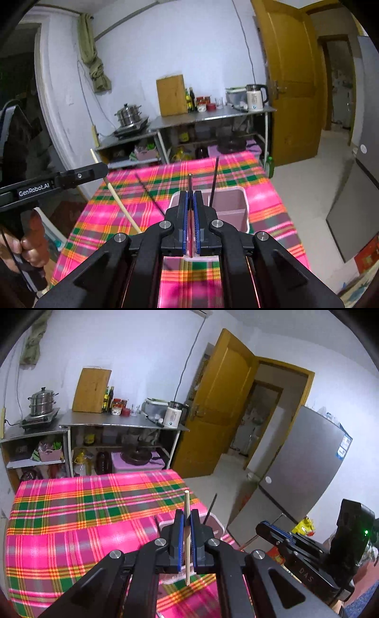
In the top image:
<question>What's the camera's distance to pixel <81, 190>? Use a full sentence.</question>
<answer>The camera sees pixel <81, 190> at a depth of 122 centimeters.</answer>
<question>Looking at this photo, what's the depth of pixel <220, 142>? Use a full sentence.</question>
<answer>Pixel <220, 142> has a depth from the camera of 153 centimeters.</answer>
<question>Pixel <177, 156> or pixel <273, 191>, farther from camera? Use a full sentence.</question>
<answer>Comparing how far pixel <177, 156> and pixel <273, 191> are from the camera, the farther is pixel <177, 156>.</answer>
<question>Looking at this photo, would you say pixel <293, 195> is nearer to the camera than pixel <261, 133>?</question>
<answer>Yes.</answer>
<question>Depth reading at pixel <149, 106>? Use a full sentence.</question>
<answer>Relative to the camera, pixel <149, 106> sits at a depth of 161 centimeters.</answer>
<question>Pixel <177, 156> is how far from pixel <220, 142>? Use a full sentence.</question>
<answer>Pixel <220, 142> and pixel <177, 156> sit about 52 centimeters from each other.</answer>
